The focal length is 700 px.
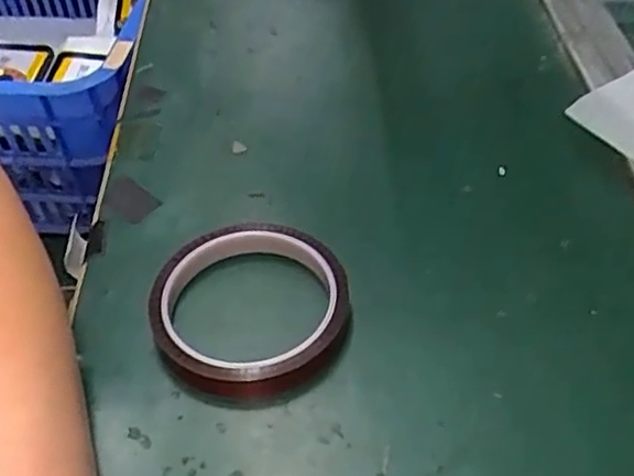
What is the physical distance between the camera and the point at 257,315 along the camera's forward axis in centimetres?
34.0

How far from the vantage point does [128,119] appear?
0.447m

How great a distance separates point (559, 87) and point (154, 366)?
33.1cm

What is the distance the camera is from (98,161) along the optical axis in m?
0.594

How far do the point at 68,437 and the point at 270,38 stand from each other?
33.8cm

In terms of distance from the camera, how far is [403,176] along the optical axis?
0.541 metres

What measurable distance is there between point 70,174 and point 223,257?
0.314 metres

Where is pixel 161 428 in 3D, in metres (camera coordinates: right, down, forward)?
(-0.066, 0.080, 0.296)

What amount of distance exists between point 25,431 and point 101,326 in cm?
10.9

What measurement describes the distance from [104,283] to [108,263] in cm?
1.1

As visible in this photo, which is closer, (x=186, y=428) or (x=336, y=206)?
(x=186, y=428)

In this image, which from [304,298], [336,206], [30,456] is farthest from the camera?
[336,206]

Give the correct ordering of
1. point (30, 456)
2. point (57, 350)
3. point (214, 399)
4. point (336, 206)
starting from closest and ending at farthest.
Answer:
point (30, 456) → point (57, 350) → point (214, 399) → point (336, 206)

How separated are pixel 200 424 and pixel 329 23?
12.55 inches

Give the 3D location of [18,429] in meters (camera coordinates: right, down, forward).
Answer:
(-0.100, 0.064, 0.232)

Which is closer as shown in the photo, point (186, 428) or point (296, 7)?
point (186, 428)

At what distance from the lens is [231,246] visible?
35.7 cm

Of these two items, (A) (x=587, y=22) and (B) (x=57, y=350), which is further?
(A) (x=587, y=22)

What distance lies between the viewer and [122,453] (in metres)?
0.287

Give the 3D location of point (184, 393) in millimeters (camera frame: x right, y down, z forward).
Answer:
(-59, 69, 309)

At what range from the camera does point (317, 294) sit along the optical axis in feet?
1.126

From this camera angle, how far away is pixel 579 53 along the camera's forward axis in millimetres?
477

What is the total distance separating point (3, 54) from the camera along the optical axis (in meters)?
0.671
